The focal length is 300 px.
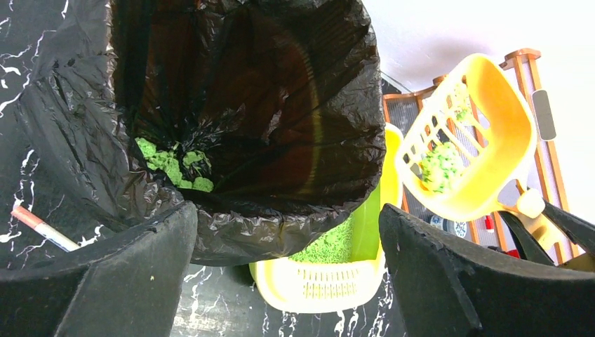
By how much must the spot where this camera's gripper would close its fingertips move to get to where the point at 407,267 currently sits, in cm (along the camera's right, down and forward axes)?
(4.5, 1.8, -3.6)

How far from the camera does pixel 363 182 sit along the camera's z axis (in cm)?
29.1

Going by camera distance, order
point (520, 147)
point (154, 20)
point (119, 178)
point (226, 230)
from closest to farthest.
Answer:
1. point (119, 178)
2. point (226, 230)
3. point (520, 147)
4. point (154, 20)

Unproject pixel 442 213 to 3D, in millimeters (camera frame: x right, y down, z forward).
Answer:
(118, 32, 236)

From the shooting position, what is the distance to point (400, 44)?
2.395 ft

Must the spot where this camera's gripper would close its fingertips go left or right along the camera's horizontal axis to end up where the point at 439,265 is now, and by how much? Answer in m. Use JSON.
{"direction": "right", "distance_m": 0.046}

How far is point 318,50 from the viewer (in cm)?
36.4

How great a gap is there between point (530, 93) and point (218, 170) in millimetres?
645

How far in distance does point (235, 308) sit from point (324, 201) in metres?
0.323

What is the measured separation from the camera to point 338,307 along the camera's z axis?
0.514m

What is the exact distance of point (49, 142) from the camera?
17.3 centimetres

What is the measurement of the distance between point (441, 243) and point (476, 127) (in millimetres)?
188

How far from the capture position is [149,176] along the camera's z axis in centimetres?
17.2

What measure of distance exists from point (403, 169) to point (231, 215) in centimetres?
12.6

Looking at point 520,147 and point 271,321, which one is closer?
point 520,147

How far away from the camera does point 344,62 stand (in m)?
0.339

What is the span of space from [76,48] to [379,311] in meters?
0.728

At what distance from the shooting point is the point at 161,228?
108mm

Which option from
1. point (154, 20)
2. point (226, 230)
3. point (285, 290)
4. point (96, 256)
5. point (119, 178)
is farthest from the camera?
point (285, 290)

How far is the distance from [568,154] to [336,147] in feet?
2.494

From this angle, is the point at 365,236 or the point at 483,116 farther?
the point at 365,236

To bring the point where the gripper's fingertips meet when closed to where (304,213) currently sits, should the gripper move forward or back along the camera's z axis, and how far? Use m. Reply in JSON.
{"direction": "forward", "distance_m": 0.091}

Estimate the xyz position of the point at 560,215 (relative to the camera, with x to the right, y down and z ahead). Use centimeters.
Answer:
(21.7, 3.5, 24.2)

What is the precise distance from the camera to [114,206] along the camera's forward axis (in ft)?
0.563

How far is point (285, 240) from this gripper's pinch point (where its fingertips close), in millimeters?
91

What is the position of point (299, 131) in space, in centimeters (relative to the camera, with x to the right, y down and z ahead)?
(1.0, -4.9, 37.4)
